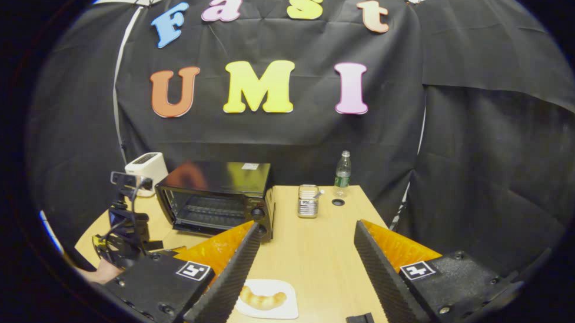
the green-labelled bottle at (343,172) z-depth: 75.7 cm
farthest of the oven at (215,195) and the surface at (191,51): the surface at (191,51)
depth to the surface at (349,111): 90.0 cm
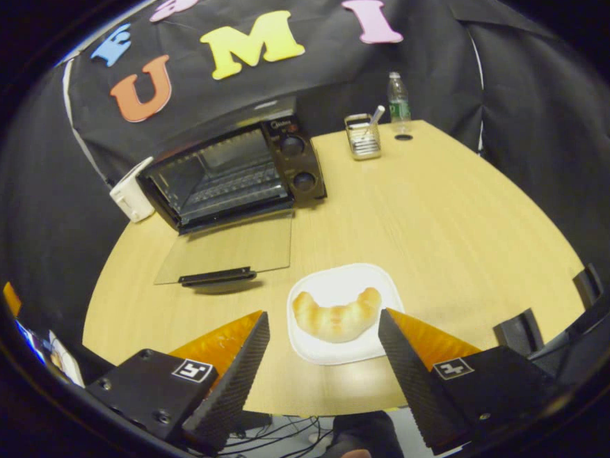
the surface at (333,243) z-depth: 34.5 cm
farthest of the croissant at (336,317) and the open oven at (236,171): the open oven
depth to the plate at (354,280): 28.3 cm
